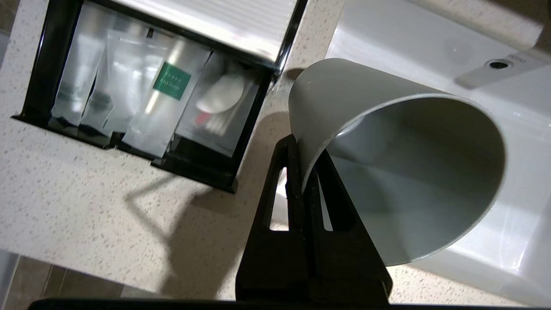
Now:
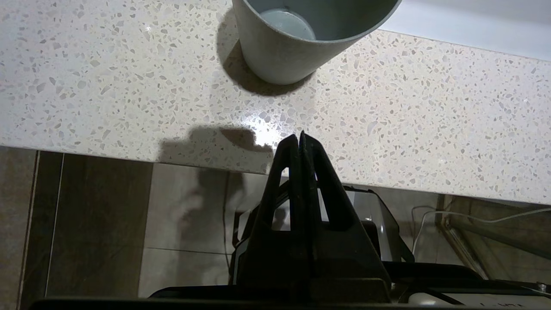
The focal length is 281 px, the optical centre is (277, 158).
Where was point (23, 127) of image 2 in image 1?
[80, 259]
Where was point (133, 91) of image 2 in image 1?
[149, 249]
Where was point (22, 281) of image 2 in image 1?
[46, 282]
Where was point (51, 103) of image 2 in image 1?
[99, 248]
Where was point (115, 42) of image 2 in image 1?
[144, 219]
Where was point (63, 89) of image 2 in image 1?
[107, 241]
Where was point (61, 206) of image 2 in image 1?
hidden
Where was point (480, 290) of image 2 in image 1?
out of view
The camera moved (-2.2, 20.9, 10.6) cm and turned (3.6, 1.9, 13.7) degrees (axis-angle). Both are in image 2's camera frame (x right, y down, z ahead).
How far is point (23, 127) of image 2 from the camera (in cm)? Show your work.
Same point in image 1: (80, 259)
Lens distortion: small
Without the rotation = (80, 259) rotated by (-3.6, -1.9, -13.7) degrees = (93, 330)
Disparity in y = 330 - 127 = 203 px
Pixels from centre = 330 - 158 = 172 px
Depth = (focal length * move down - pixels from centre * move ahead) / disparity = (281 * 20.9 - 172 * 10.6) / 203 = (5872.9 - 1823.2) / 203 = 4049.7 / 203 = 19.9 cm
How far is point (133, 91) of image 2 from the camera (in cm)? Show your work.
Same point in image 1: (149, 249)
Lens distortion: small
Without the rotation = (149, 249) rotated by (-3.6, -1.9, -13.7) degrees = (163, 301)
Disparity in y = 301 - 91 = 210 px
Pixels from centre = 301 - 158 = 143 px
Depth = (focal length * move down - pixels from centre * move ahead) / disparity = (281 * 20.9 - 143 * 10.6) / 210 = (5872.9 - 1515.8) / 210 = 4357.1 / 210 = 20.7 cm
